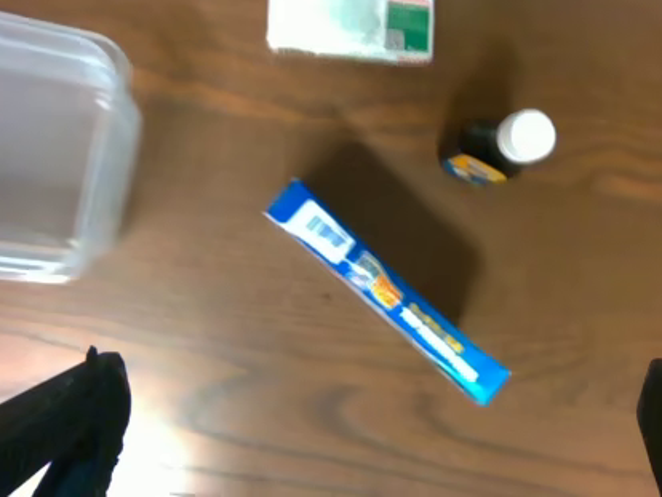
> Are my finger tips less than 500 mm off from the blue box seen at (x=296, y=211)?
yes
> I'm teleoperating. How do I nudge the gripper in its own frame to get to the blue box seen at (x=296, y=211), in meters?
The hand-frame displacement from the fingertips to the blue box seen at (x=296, y=211) is 0.048 m left, 0.049 m down and 0.185 m forward.
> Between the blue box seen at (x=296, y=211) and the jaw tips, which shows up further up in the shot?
In the shot, the blue box seen at (x=296, y=211) appears further up.
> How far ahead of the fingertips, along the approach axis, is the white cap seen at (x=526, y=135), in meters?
About 0.227 m along the axis.
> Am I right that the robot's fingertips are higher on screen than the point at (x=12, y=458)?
Yes.
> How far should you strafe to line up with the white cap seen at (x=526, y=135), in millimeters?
84 mm right to line up with the white cap seen at (x=526, y=135).
